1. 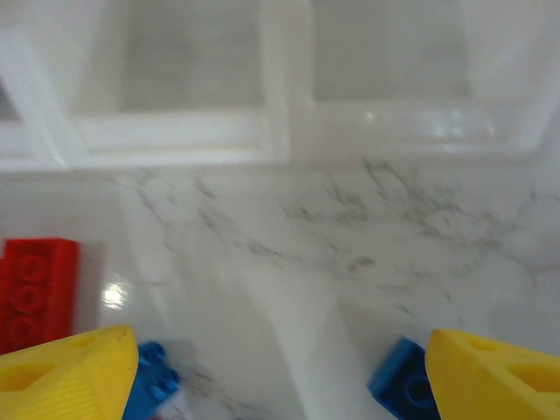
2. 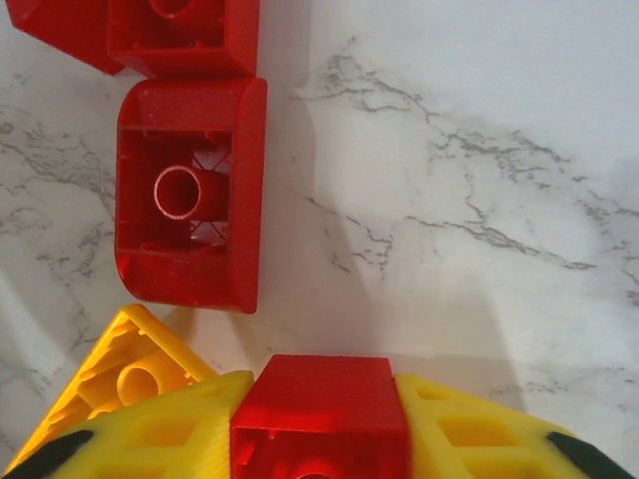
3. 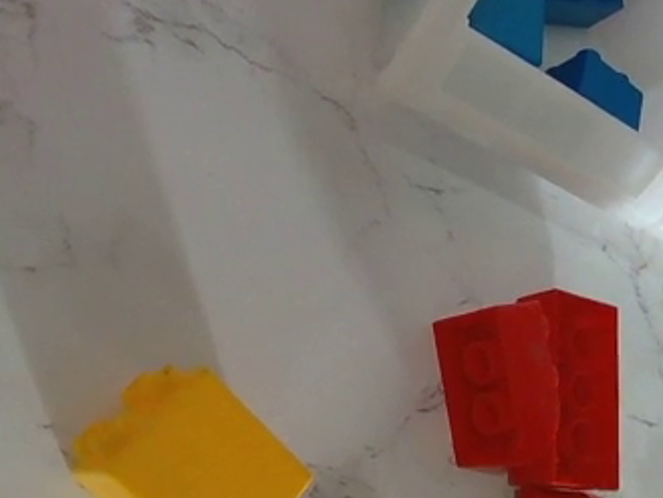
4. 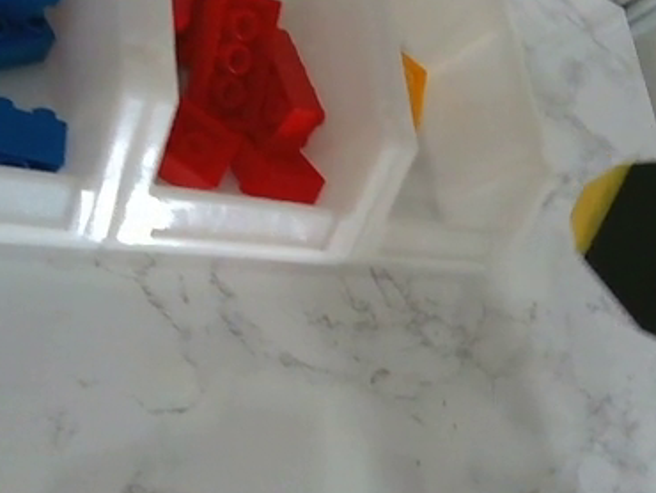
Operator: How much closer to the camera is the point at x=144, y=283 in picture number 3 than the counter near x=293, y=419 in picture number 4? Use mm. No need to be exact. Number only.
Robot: 120
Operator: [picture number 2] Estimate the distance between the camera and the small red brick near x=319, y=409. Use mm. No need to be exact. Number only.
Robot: 76
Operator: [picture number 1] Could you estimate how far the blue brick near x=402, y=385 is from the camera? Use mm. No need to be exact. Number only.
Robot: 156
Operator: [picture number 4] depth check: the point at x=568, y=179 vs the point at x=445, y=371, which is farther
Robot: point at x=568, y=179
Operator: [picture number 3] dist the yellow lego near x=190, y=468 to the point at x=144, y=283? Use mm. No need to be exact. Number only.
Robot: 57
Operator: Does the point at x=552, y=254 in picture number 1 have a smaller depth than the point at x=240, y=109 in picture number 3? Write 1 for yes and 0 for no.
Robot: 1
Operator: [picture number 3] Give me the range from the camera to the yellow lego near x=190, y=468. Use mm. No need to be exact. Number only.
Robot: 173
